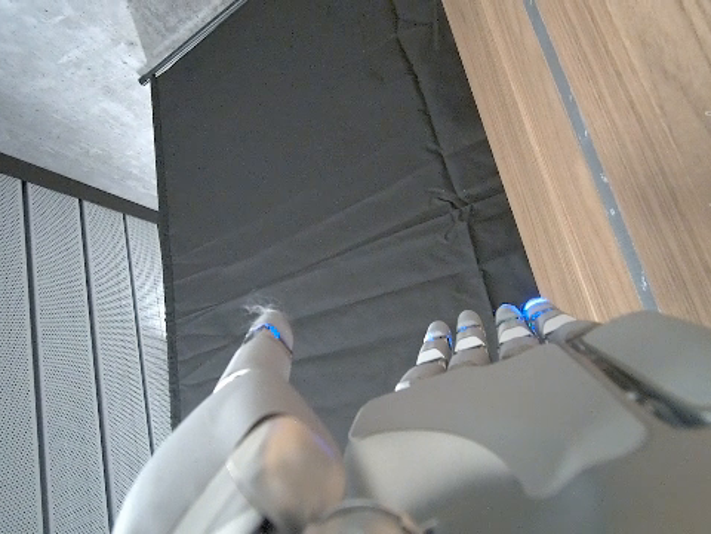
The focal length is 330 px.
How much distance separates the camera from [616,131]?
0.207 metres

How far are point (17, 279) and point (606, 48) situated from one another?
1.710m

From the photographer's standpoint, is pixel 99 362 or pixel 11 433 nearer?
pixel 11 433

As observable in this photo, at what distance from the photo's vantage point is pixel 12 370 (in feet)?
3.672

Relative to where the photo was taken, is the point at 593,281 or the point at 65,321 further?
the point at 65,321

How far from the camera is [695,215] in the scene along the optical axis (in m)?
0.162

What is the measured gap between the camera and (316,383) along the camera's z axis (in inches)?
27.33

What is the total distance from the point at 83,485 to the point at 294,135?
1.342 metres

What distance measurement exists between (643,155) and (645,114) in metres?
0.021

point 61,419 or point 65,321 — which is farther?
point 65,321

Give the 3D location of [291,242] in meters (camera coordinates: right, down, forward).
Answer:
(-0.148, -0.051, 0.775)

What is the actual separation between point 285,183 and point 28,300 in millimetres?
1129

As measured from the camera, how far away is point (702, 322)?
6.82 inches

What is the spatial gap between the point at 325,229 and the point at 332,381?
306mm

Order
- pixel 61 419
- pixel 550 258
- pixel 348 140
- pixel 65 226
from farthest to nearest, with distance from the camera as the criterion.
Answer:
pixel 65 226, pixel 61 419, pixel 348 140, pixel 550 258

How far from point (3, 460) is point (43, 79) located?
3.564 ft

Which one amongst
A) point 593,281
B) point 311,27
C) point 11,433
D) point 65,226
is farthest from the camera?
point 65,226

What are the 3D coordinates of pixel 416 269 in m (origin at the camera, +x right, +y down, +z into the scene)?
(0.122, 0.005, 0.643)

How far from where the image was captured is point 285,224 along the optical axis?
31.10 inches

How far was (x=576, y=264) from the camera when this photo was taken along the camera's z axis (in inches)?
12.60

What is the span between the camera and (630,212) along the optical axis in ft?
0.700

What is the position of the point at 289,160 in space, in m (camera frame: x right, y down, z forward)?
(-0.158, -0.235, 0.819)

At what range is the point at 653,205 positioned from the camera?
189 mm
